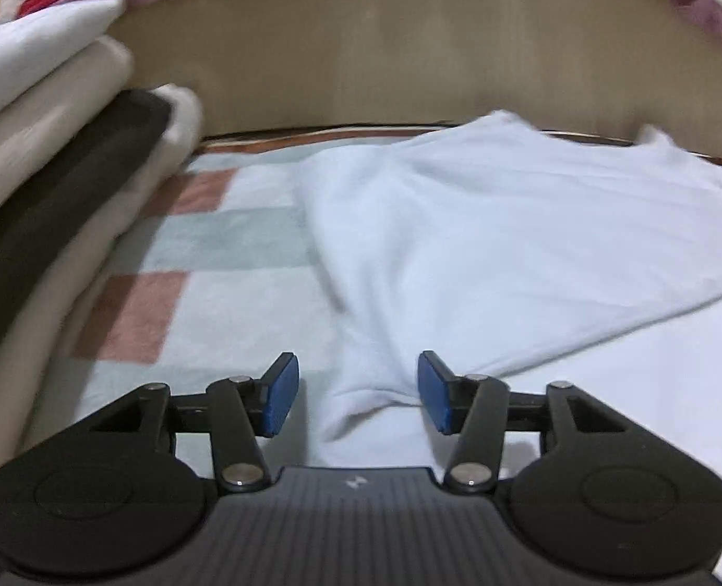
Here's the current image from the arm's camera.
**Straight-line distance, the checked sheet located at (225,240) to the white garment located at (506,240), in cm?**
It comes to 16.7 centimeters.

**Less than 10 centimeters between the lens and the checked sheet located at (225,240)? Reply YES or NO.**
NO

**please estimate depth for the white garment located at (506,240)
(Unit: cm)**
20.4 centimeters or so.

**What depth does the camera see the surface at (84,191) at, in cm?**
Approximately 18.3 centimeters.

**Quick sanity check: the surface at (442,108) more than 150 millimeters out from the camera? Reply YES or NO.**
YES

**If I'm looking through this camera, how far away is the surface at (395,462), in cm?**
Looks like 13.5 centimeters.

